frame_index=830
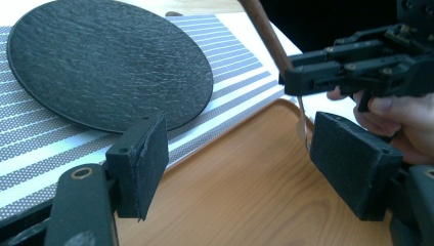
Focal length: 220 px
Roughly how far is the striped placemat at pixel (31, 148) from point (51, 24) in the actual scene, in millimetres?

about 142 millimetres

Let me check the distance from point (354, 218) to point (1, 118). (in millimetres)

about 394 millimetres

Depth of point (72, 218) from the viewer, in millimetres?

about 50 millimetres

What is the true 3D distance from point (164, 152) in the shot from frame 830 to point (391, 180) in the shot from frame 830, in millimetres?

about 81 millimetres

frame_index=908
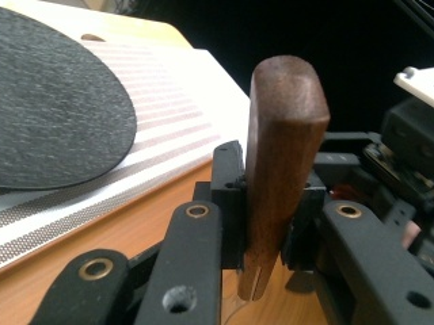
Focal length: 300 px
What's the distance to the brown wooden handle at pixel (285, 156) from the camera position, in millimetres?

about 59 millimetres

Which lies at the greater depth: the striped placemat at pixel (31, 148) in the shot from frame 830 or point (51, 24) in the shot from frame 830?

point (51, 24) in the shot from frame 830

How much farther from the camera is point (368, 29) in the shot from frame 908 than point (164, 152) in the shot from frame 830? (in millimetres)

760 millimetres

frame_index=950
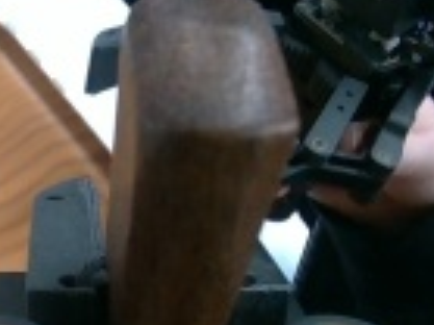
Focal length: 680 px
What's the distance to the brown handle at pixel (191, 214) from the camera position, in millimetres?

about 60 millimetres

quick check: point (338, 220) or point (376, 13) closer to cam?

point (376, 13)

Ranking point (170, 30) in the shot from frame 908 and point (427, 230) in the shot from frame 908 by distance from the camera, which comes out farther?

point (170, 30) in the shot from frame 908

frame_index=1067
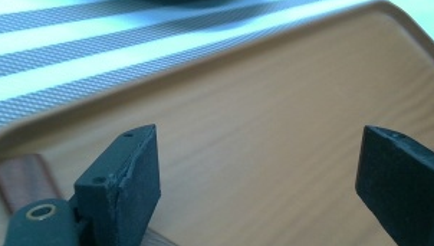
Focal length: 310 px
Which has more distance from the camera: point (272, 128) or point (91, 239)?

point (272, 128)

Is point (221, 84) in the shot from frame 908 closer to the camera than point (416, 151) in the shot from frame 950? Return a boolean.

false

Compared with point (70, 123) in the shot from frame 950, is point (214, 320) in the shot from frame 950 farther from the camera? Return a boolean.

false

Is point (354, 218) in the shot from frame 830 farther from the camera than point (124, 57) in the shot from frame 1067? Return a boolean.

true

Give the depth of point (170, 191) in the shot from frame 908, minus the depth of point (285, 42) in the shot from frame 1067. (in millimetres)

89 millimetres

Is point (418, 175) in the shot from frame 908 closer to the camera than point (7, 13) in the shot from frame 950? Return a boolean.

true

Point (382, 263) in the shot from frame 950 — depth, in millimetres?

about 344 millimetres

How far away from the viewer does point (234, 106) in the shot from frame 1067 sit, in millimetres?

about 172 millimetres

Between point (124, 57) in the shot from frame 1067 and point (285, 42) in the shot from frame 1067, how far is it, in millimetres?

about 110 millimetres

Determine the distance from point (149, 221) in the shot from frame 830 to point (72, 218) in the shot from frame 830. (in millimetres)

about 147 millimetres

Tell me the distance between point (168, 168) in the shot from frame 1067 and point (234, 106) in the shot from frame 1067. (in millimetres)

about 55 millimetres

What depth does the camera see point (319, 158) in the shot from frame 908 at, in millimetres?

about 190 millimetres

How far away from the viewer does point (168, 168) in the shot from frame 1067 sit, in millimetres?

about 137 millimetres

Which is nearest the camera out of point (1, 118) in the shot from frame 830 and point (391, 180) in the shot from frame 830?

point (391, 180) in the shot from frame 830

